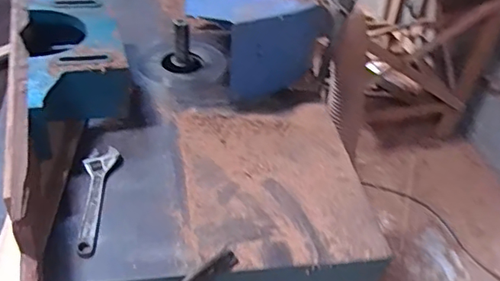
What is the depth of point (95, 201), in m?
0.82
